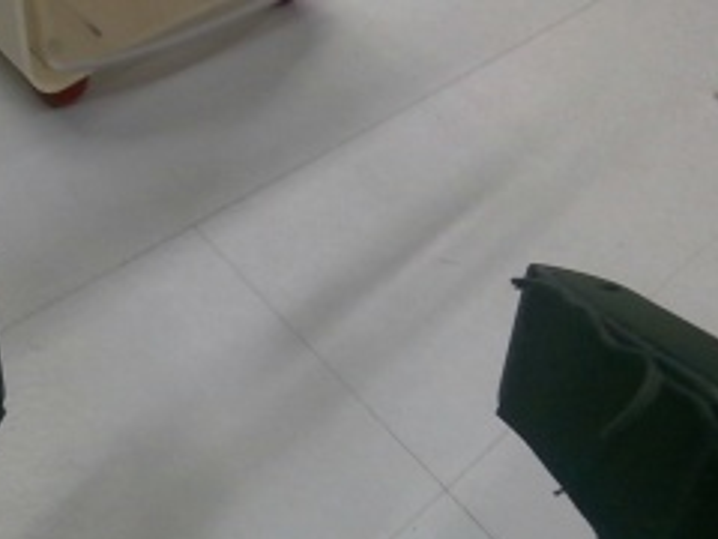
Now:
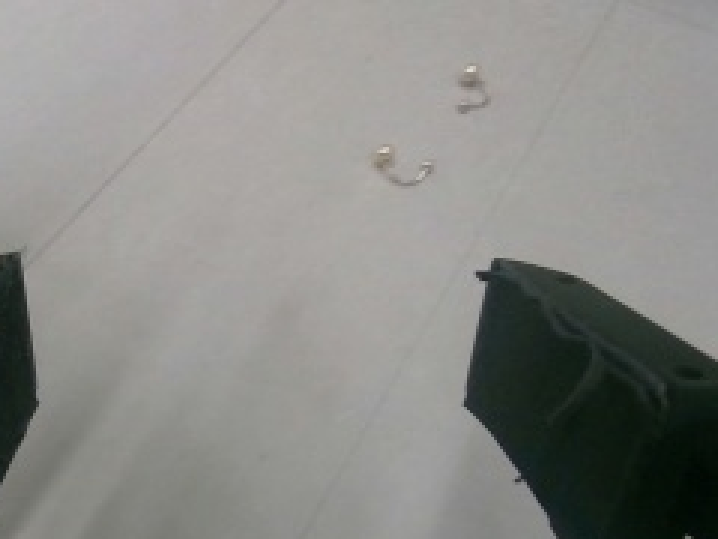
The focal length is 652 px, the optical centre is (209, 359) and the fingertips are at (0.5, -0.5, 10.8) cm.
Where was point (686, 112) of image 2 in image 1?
out of view
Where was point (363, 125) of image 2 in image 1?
[708, 67]
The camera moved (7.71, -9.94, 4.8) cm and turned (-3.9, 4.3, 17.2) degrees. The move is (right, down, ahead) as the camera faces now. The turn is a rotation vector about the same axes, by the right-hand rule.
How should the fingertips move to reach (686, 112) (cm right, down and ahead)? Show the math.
Match in image 1: out of view, so can't triangulate
Depth ≈ 19.3 cm
Right of the camera ≈ 14.3 cm
Down from the camera ≈ -7.4 cm
Offset = (right, down, depth) - fingertips = (14.3, -7.4, 19.3) - (0.5, -0.5, 10.8) = (13.8, -6.9, 8.5) cm
Is that point where the fingertips would close? no
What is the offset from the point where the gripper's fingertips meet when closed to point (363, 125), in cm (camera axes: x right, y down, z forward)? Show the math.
Match in image 1: (708, 67)
Lens distortion: small
Without the rotation = (708, 67) rotated by (3.9, -4.3, -17.2) degrees = (541, -100)
Disparity in y = -100 - 125 = -225 px
Pixels from centre = -100 - 359 = -459 px
Depth = (focal length * move down - pixels from centre * move ahead) / disparity = (652 * (-9.94) - (-459) * 4.8) / (-225) = (-6480.88 - (-2203.2)) / (-225) = -4277.68 / (-225) = 19.0 cm
Right of the camera = (x - centre x) * depth / focal length = (363 - 209) * 19.0 / 652 = 4.5 cm
Down from the camera = (y - centre y) * depth / focal length = (125 - 359) * 19.0 / 652 = -6.8 cm
Offset = (right, down, depth) - fingertips = (4.5, -6.8, 19.0) - (0.5, -0.5, 10.8) = (4.0, -6.3, 8.2) cm
Is that point where the fingertips would close? no
